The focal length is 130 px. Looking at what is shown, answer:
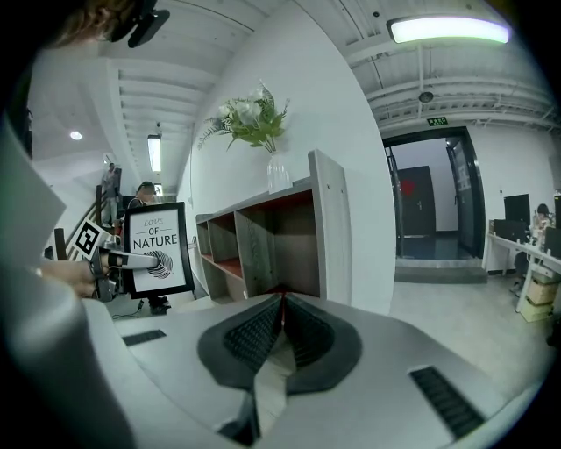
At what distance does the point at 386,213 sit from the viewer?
0.744ft

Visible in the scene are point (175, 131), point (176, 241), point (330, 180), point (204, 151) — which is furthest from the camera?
point (175, 131)

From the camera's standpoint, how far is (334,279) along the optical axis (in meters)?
0.209

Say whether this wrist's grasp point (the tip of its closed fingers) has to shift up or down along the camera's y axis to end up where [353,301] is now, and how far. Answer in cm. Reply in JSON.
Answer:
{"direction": "down", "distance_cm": 13.5}

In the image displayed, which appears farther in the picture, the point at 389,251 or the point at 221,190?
the point at 221,190

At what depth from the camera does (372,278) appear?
0.830 ft

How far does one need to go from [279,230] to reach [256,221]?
0.080 m

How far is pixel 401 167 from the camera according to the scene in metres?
2.082

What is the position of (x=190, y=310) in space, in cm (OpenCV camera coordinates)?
(-61.5, 56.4, 70.0)

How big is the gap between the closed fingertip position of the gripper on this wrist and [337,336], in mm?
69

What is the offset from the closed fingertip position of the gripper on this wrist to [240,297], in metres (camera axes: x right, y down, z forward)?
(-0.254, 0.397, 0.649)

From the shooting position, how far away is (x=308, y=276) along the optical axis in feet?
1.215

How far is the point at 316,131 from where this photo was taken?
0.306 metres

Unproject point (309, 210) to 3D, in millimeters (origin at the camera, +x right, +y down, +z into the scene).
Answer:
(73, -43, 346)

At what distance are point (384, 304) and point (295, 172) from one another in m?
0.410

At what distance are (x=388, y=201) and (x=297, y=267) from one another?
29.8 centimetres

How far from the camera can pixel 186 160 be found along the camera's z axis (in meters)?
1.985

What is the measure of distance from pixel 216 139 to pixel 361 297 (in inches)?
46.58

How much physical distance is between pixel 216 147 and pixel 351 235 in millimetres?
1010

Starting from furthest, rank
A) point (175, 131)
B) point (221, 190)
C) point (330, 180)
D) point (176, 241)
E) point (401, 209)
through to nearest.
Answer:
1. point (401, 209)
2. point (175, 131)
3. point (221, 190)
4. point (176, 241)
5. point (330, 180)

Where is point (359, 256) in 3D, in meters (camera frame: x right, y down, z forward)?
(0.175, 0.069, 0.271)

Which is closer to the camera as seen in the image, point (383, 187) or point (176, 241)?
point (383, 187)

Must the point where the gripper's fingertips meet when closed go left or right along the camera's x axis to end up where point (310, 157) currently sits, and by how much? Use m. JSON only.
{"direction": "right", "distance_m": 0.050}

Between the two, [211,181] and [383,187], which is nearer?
[383,187]

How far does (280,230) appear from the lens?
16.83 inches

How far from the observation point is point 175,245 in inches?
9.77

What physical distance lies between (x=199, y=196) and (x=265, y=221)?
3.915ft
